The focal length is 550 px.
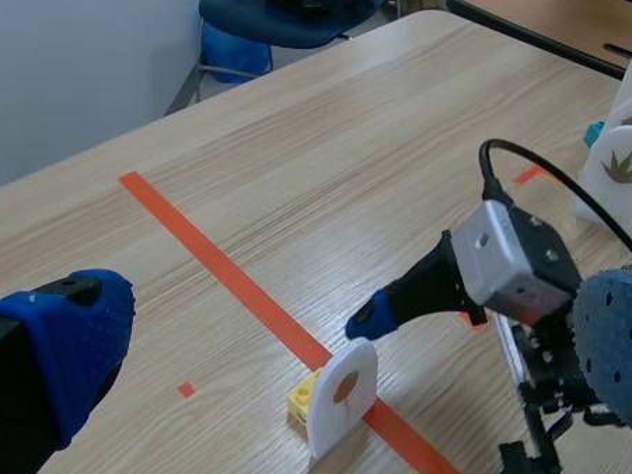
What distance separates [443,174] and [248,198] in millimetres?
188

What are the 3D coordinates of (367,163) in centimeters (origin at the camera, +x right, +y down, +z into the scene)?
(5.0, -7.1, 54.6)

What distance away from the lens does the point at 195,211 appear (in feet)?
1.616

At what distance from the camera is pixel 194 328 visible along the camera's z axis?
1.313ft

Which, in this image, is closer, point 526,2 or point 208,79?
point 526,2

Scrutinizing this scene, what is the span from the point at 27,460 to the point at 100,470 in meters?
0.275

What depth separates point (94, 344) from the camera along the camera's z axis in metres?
0.099

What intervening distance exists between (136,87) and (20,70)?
0.497 meters

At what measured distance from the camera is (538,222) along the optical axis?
232 millimetres

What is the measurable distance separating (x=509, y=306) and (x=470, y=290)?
16mm

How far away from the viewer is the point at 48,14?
112.6cm

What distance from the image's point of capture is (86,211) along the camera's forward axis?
1.608 feet

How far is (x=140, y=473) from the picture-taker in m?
0.322

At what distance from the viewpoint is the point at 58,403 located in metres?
0.090

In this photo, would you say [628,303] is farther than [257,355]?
No

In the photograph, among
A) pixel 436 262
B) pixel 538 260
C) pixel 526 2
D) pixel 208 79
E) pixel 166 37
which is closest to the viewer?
pixel 538 260

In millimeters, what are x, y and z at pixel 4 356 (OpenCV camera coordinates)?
(-45, 17, 78)
